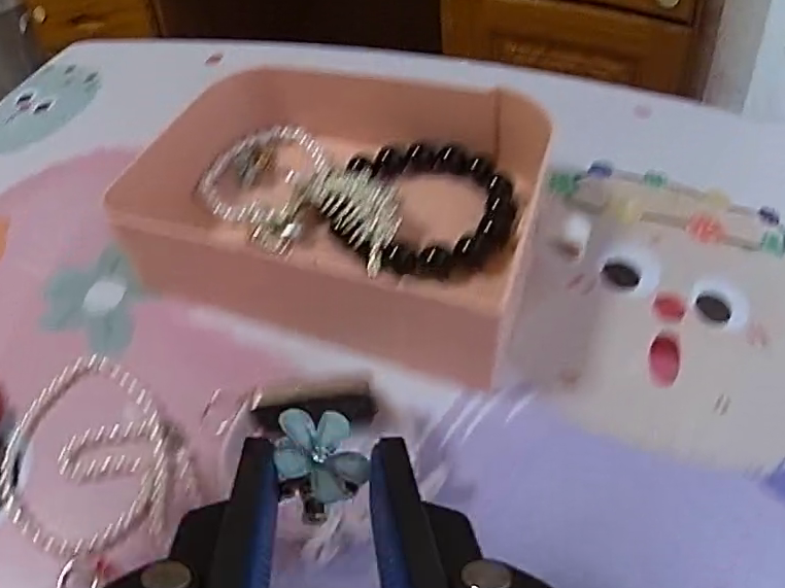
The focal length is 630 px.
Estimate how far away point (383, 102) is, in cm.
30.5
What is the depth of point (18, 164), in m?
0.382
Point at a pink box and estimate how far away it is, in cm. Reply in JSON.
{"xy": [448, 327], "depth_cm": 20.6}
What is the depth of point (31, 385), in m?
0.256
